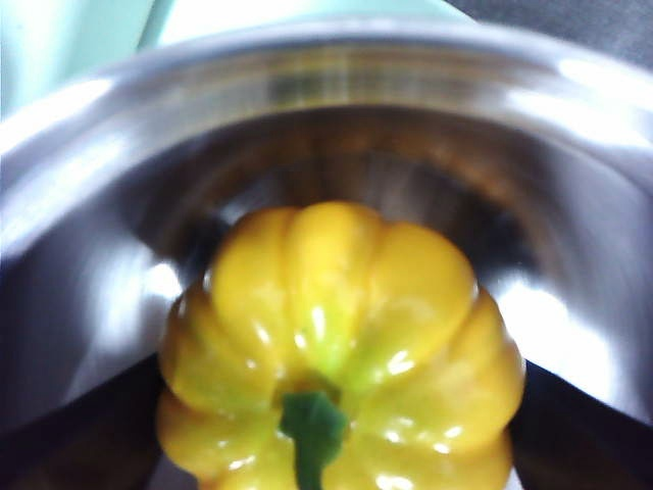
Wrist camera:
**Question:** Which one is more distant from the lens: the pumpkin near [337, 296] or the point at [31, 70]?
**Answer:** Probably the point at [31, 70].

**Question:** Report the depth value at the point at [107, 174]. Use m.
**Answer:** 0.146 m from the camera.

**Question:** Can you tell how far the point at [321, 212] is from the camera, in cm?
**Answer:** Maybe 9.1 cm.

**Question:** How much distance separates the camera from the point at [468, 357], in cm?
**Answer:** I'd estimate 8.2 cm.

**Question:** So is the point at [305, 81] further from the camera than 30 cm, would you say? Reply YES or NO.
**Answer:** NO

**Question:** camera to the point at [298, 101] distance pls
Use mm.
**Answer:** Somewhere near 143 mm.

